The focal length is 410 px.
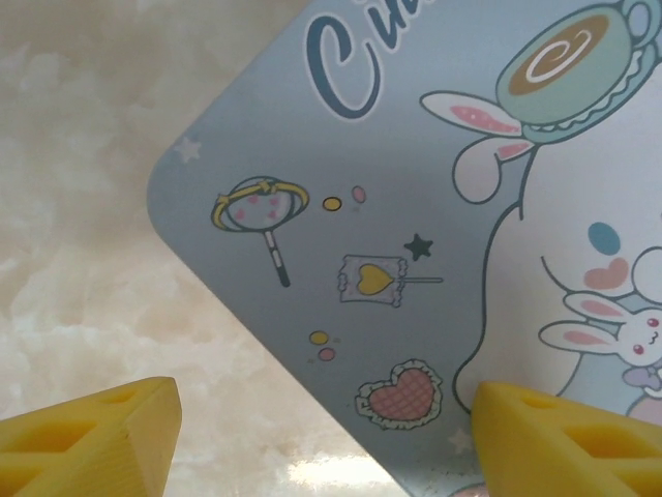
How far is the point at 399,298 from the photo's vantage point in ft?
0.315

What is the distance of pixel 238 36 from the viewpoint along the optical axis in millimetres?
165

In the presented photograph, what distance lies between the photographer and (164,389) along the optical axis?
8.7 centimetres

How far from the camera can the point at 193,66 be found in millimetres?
167

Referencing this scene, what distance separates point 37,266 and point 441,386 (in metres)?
0.175

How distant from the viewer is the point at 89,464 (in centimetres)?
6.1

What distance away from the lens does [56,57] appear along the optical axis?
0.170 meters

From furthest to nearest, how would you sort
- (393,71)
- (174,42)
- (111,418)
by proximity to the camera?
1. (174,42)
2. (393,71)
3. (111,418)

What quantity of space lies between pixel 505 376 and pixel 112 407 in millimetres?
84

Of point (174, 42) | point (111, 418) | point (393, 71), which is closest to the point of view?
point (111, 418)

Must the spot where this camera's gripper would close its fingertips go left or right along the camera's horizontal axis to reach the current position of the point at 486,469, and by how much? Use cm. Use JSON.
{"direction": "right", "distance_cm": 3.5}

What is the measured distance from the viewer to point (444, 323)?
0.096 m

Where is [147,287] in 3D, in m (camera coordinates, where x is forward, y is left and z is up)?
(0.174, 0.076, -0.015)

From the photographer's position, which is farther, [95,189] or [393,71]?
[95,189]

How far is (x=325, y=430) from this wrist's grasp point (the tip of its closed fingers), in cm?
8.9

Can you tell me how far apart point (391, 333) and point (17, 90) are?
0.617 feet

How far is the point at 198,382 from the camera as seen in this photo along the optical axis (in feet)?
0.574

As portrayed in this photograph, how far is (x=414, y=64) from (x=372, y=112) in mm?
14

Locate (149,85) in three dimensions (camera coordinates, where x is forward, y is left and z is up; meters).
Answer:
(0.168, 0.073, 0.069)

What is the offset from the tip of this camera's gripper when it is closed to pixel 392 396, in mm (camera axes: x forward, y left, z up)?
(4, -16, 0)

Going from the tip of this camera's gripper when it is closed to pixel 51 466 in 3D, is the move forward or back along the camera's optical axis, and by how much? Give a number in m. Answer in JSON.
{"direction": "back", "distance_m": 0.035}

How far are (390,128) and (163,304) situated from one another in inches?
4.99

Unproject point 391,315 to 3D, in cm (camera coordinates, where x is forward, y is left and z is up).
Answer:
(9.7, -1.6, -1.5)

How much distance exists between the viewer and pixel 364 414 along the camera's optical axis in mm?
98

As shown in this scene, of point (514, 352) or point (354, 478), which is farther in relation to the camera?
point (354, 478)

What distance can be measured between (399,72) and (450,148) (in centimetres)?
2.1

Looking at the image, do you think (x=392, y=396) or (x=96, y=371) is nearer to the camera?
(x=392, y=396)
